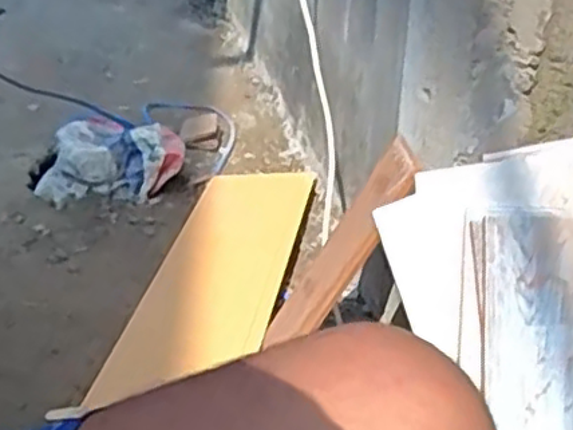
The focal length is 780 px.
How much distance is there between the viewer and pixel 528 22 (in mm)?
791

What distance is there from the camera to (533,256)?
0.816 meters

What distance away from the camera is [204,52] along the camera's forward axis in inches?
96.54

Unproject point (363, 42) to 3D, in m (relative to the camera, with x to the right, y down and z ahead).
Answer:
(0.124, -0.273, 1.259)

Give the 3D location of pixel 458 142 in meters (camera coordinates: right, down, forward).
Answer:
(0.192, -0.081, 0.868)

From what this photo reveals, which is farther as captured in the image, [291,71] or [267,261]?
[291,71]

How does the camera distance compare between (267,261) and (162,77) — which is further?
(162,77)

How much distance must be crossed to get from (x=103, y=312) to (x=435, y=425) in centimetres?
96.7

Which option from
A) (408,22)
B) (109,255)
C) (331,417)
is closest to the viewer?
(331,417)

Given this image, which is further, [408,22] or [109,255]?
[109,255]

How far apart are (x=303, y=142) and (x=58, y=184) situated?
53.7 cm

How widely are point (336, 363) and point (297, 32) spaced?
56.08 inches

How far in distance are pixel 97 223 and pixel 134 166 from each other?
15.4 centimetres

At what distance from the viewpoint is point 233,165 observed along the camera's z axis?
1.759 metres

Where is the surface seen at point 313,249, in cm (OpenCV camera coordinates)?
(5.1, 6.4, 142.1)

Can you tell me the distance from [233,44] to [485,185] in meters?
1.793

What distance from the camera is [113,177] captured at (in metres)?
1.584

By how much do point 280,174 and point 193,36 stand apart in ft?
3.409

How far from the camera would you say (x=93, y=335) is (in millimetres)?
1208

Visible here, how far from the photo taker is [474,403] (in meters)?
0.379

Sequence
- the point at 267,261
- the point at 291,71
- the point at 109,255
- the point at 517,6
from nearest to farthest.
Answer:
the point at 517,6 < the point at 109,255 < the point at 267,261 < the point at 291,71

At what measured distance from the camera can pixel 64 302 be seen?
1.283 metres

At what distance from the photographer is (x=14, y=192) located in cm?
164.8
